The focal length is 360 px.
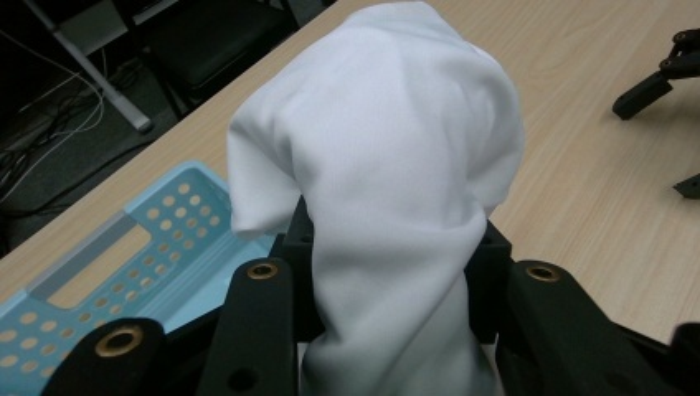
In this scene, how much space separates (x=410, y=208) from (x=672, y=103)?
388 millimetres

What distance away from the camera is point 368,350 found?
68 mm

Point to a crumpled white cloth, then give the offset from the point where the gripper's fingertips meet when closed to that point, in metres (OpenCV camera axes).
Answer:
(388,157), offset (-0.002, -0.015, -0.046)

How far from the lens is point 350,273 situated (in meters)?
0.070

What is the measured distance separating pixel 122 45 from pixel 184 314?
228.2 cm

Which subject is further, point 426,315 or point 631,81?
point 631,81

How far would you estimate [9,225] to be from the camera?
1501 millimetres

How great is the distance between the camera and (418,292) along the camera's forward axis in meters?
0.067

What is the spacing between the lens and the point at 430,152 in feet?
0.224

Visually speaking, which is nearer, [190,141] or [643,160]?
[643,160]

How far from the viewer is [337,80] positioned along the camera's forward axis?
0.076m

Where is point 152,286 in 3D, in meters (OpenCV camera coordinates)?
(-0.170, 0.076, 0.306)

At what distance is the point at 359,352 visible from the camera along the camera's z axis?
68mm

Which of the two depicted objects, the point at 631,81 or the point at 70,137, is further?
the point at 70,137

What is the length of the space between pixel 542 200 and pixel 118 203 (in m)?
0.437

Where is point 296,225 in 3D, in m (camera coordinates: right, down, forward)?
(-0.013, 0.006, 0.085)

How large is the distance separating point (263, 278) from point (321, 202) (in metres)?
0.019

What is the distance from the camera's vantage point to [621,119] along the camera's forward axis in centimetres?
31.9
